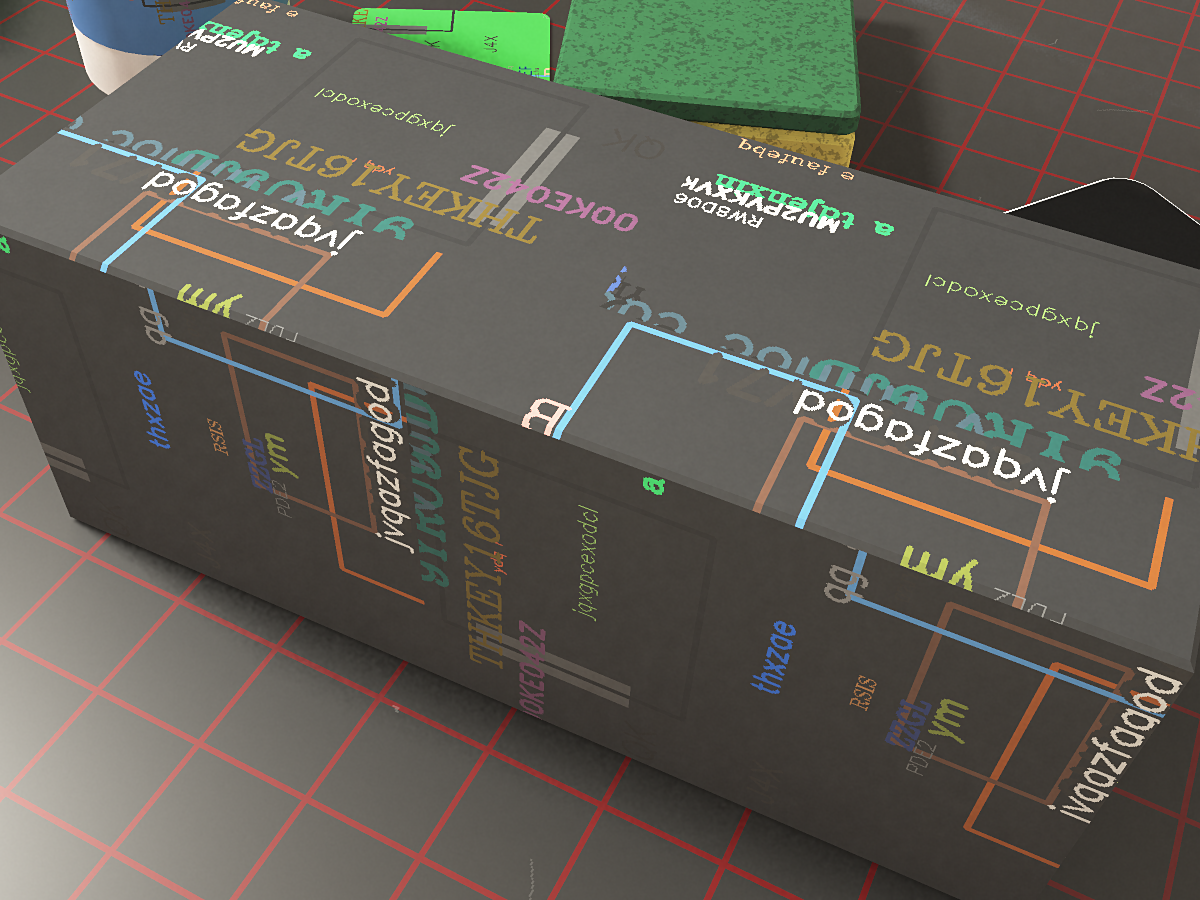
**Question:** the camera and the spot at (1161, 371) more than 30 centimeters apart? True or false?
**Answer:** false

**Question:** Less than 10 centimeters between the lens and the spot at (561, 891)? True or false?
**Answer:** false

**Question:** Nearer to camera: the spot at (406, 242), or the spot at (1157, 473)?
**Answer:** spot at (1157, 473)

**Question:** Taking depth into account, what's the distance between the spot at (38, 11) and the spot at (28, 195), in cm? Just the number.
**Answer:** 19.8

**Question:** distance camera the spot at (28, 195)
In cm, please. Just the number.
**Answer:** 18.5

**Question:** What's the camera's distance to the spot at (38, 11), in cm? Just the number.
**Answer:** 35.1

